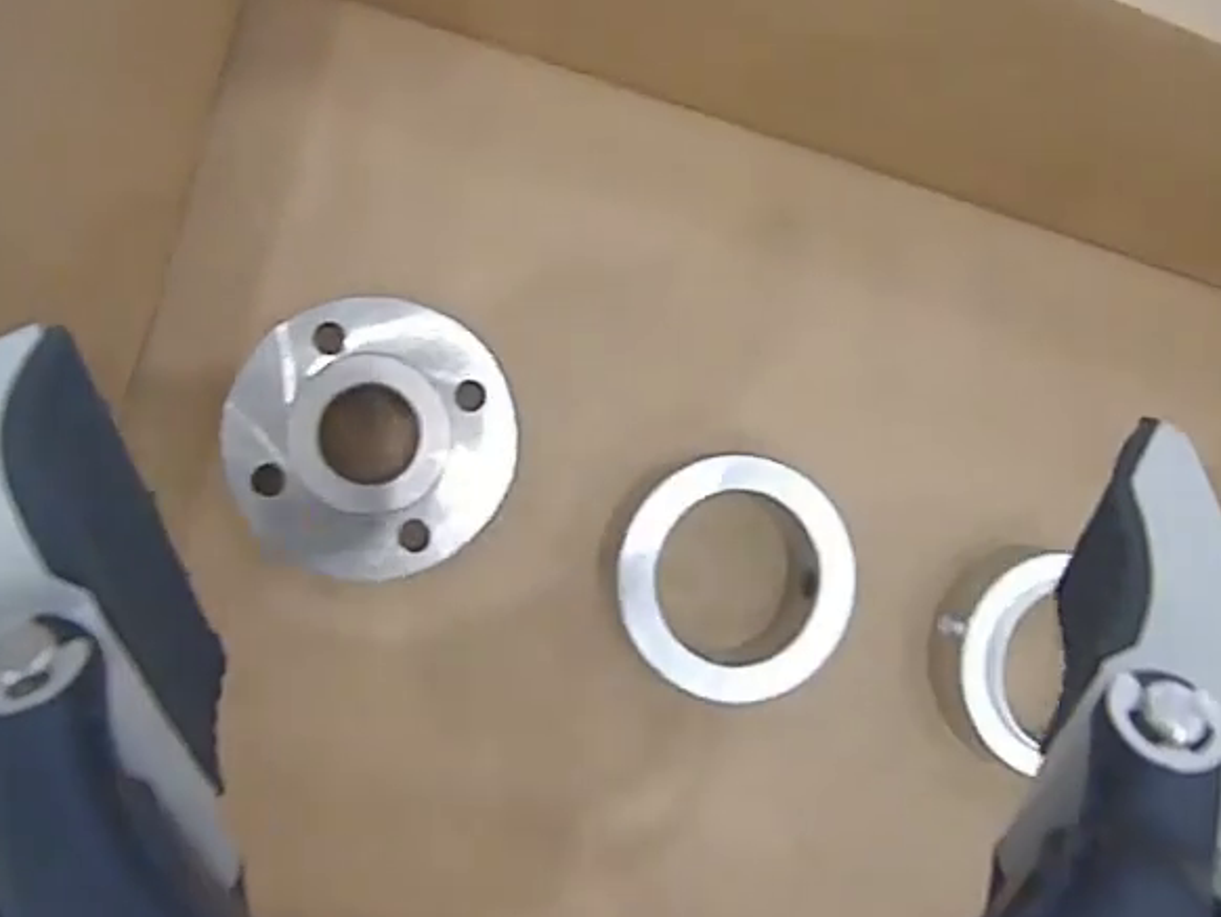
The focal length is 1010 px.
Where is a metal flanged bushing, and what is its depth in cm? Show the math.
Location: (372, 422)
Opposite edges: (229, 485), (509, 392)
Span in pixels = √((509 - 229)² + (485 - 392)²) = 295 px
Actual span ≈ 5.8 cm
Depth = focal length · actual span / span in pixels = 1010 · 5.8 / 295 = 19.9 cm
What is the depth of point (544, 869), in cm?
20.4
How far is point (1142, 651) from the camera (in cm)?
9.0
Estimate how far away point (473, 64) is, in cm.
21.4
